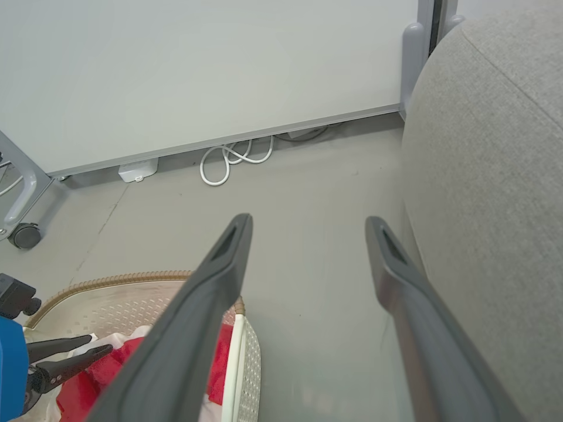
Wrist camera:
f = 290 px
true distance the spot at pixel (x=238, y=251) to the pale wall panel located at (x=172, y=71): 613 millimeters
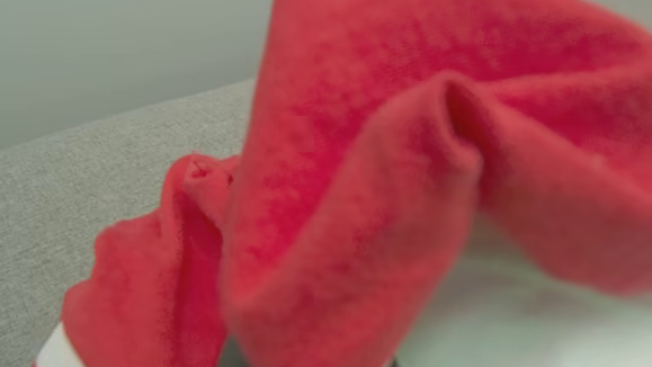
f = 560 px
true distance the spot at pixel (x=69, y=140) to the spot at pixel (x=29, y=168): 34 millimeters
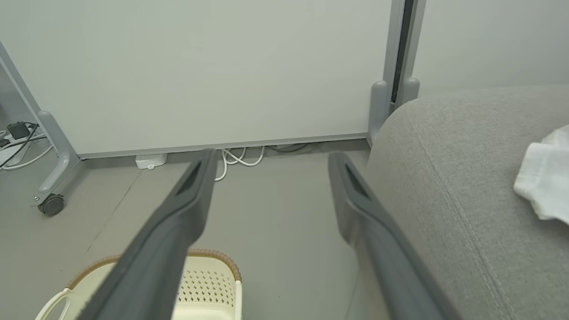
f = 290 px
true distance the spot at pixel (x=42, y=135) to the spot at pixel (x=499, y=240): 1507 millimeters
